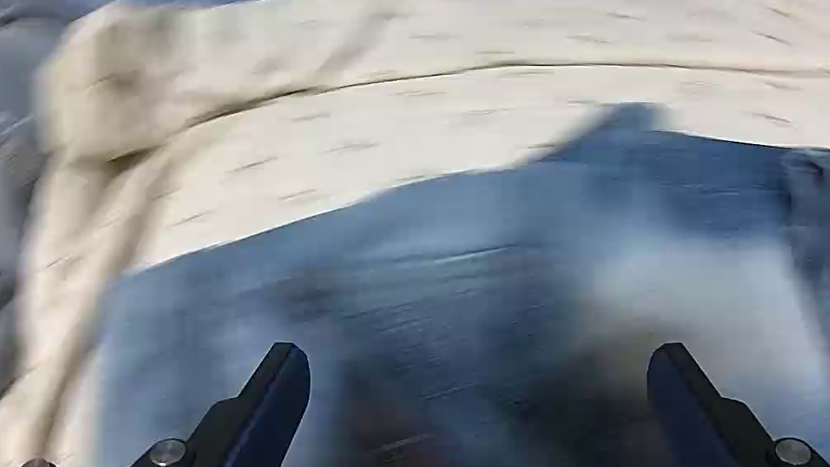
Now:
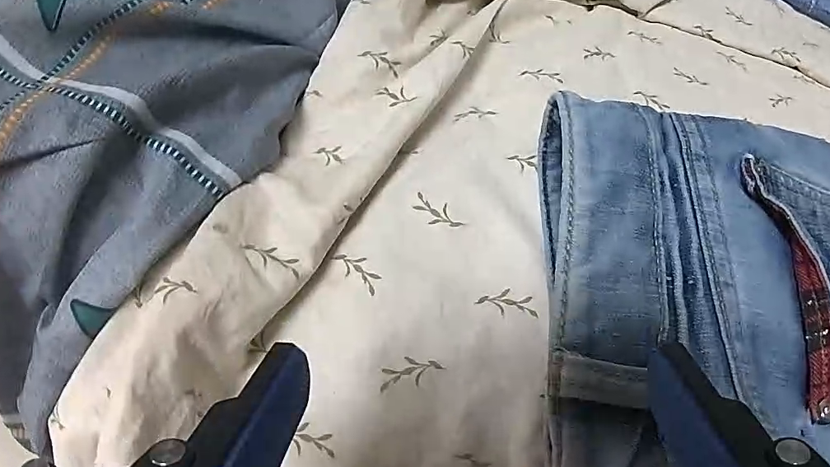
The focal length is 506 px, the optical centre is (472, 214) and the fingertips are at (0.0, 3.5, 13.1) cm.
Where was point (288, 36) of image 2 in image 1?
out of view
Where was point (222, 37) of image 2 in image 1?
out of view
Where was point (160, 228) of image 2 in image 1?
out of view
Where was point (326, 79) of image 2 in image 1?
[21, 302]
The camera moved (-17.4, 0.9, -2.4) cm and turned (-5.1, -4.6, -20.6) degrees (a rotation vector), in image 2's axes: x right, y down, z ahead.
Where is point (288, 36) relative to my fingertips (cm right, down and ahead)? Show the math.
Same point in image 1: out of view, so can't triangulate
Depth by eye ≈ 25.8 cm
Right of the camera ≈ -10.3 cm
Down from the camera ≈ -10.0 cm
Offset = (right, down, depth) − fingertips = (-10.3, -10.0, 25.8) − (0.0, 3.5, 13.1) = (-10.3, -13.5, 12.7) cm
Between the fingers? no
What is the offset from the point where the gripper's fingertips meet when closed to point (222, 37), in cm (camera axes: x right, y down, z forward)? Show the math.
Same point in image 1: out of view, so can't triangulate
Depth by eye ≈ 23.0 cm
Right of the camera ≈ -13.1 cm
Down from the camera ≈ -9.3 cm
Offset = (right, down, depth) − fingertips = (-13.1, -9.3, 23.0) − (0.0, 3.5, 13.1) = (-13.1, -12.8, 9.9) cm
Between the fingers? no
